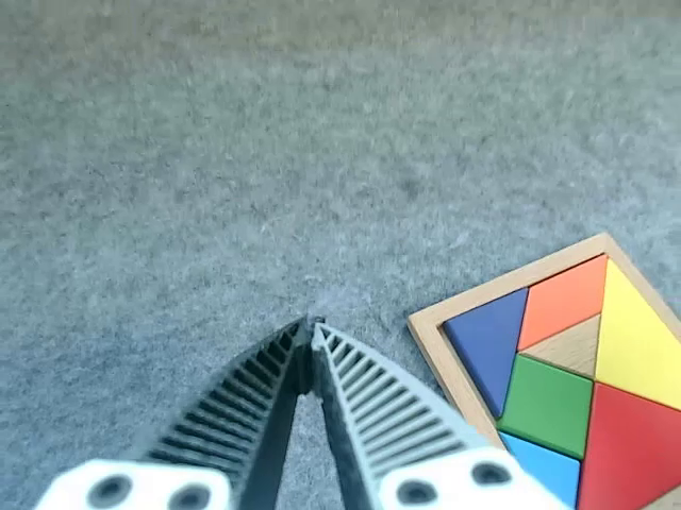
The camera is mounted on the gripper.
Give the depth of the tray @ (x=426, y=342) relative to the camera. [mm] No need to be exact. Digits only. 224
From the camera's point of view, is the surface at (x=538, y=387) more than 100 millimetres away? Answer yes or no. Yes
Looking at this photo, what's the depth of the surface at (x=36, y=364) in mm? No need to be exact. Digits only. 221
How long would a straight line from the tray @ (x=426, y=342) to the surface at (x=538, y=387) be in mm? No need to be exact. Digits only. 52
